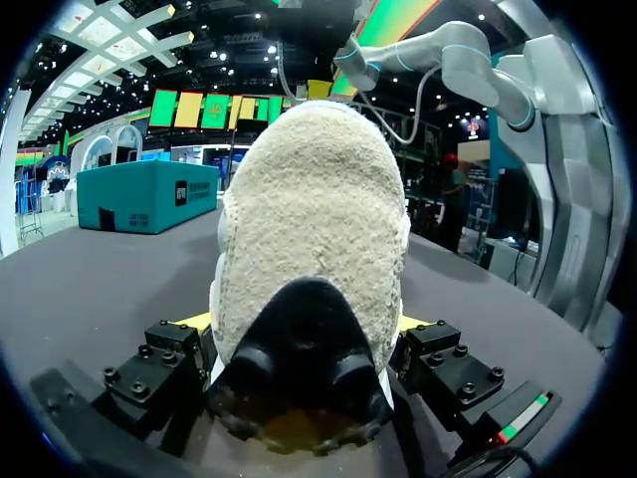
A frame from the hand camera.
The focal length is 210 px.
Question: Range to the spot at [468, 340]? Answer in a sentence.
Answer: From the lens, the spot at [468, 340] is about 12.3 centimetres away.

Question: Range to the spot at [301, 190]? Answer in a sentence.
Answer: From the lens, the spot at [301, 190] is about 7.6 centimetres away.

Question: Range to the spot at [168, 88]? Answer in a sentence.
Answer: From the lens, the spot at [168, 88] is about 393.0 centimetres away.

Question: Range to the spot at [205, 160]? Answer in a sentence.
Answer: From the lens, the spot at [205, 160] is about 482.5 centimetres away.

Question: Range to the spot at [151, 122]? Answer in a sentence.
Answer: From the lens, the spot at [151, 122] is about 412.5 centimetres away.

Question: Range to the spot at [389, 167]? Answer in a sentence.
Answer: From the lens, the spot at [389, 167] is about 8.1 centimetres away.

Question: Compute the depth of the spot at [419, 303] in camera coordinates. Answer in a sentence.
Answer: The camera is separated from the spot at [419, 303] by 18.6 centimetres.

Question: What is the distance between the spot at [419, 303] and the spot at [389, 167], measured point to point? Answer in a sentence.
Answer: The real-world distance between the spot at [419, 303] and the spot at [389, 167] is approximately 16.0 centimetres.

